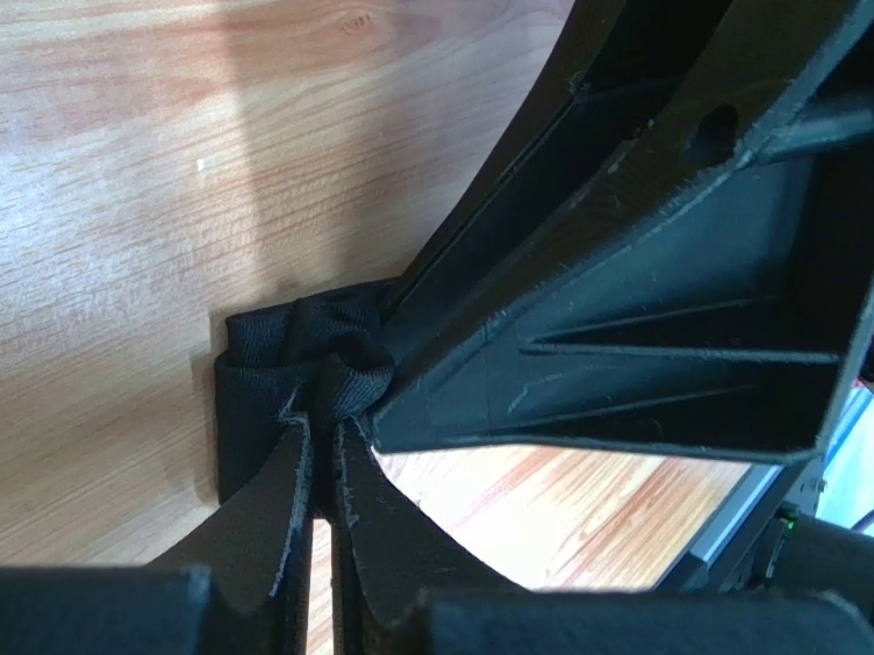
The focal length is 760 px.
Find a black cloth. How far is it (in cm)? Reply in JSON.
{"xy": [307, 362], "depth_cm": 14.5}
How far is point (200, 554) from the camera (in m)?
0.081
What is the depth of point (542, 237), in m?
0.125
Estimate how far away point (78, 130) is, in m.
0.118
